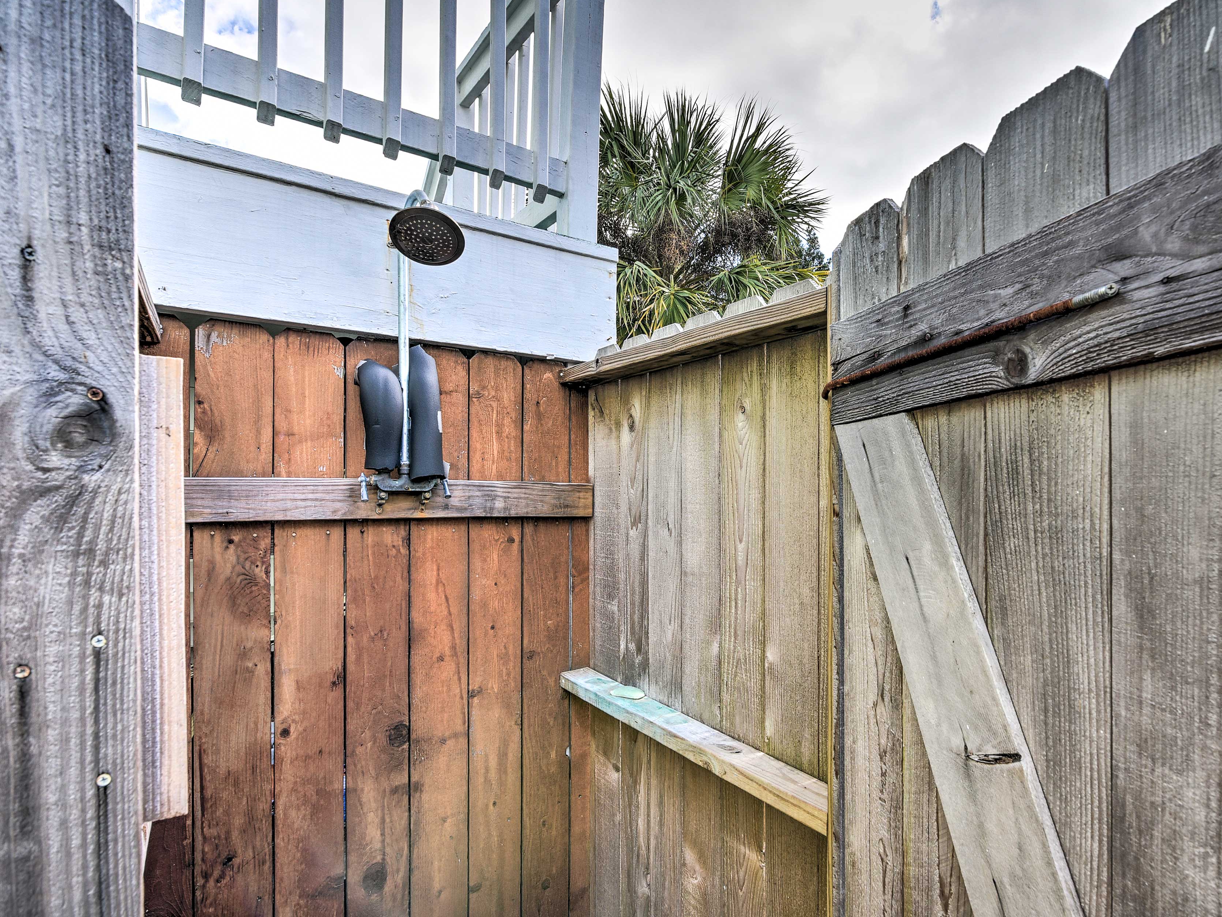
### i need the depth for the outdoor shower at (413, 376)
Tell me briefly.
From the viewpoint of this photo, the outdoor shower at (413, 376) is 66.1 in away.

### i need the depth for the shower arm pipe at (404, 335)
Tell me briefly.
From the viewpoint of this photo, the shower arm pipe at (404, 335) is 67.2 in away.

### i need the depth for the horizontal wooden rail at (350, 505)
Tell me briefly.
From the viewpoint of this photo, the horizontal wooden rail at (350, 505) is 65.7 in away.

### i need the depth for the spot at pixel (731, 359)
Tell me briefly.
From the viewpoint of this photo, the spot at pixel (731, 359) is 61.2 in away.

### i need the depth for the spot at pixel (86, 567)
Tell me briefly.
From the viewpoint of this photo, the spot at pixel (86, 567) is 27.1 in away.

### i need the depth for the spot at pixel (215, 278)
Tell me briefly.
From the viewpoint of this photo, the spot at pixel (215, 278) is 61.6 in away.

